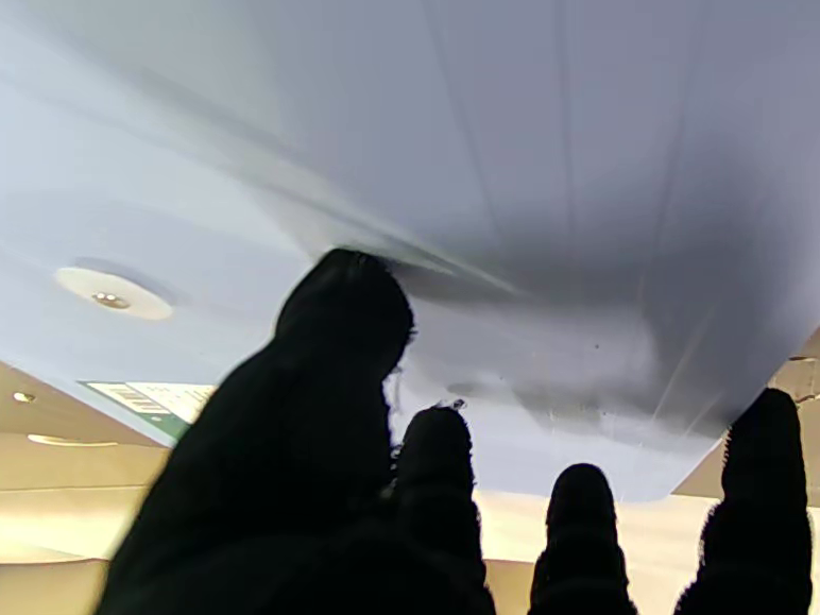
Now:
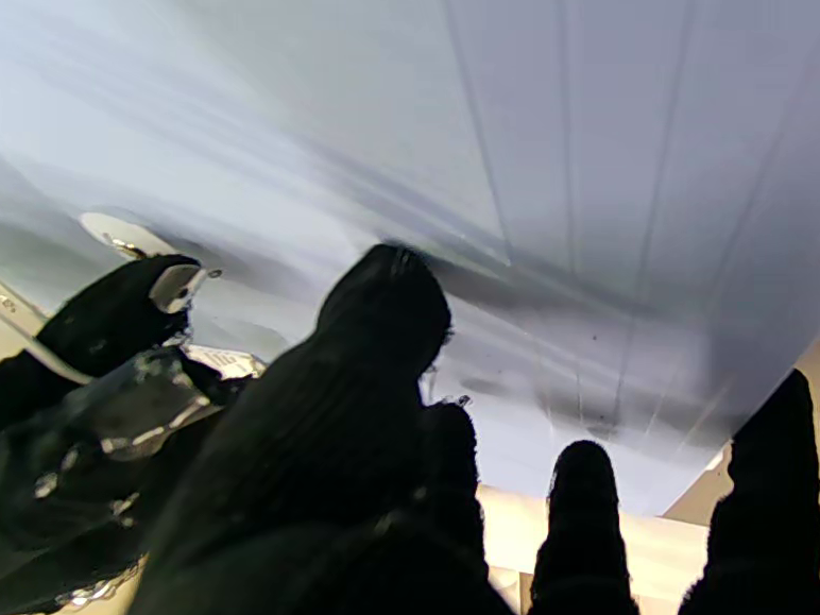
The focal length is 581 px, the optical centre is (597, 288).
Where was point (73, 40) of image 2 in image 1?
out of view
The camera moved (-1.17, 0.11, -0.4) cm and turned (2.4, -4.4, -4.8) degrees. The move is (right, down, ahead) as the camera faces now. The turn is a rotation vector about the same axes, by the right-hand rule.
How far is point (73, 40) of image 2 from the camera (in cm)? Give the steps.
In image 1: out of view, so can't triangulate
Estimated depth ≈ 8.3 cm
